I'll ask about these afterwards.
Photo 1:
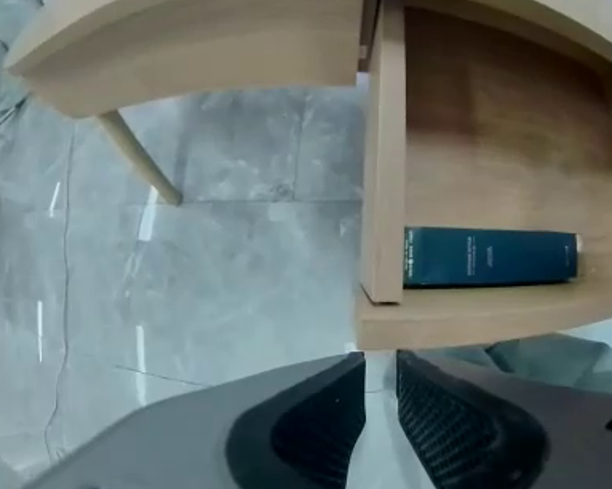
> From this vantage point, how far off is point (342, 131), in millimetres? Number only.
552
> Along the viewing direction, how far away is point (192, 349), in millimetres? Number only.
507
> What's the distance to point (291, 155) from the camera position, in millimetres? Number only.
556
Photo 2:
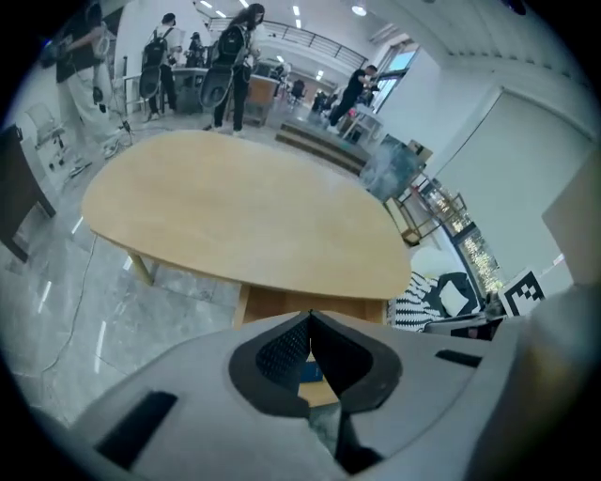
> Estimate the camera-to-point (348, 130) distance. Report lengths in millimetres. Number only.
2216
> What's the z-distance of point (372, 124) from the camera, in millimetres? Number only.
2148
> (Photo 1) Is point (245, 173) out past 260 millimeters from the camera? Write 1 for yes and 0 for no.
1
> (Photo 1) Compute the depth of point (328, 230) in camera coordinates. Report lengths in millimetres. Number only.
506
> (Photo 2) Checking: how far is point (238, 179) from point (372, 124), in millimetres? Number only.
3140
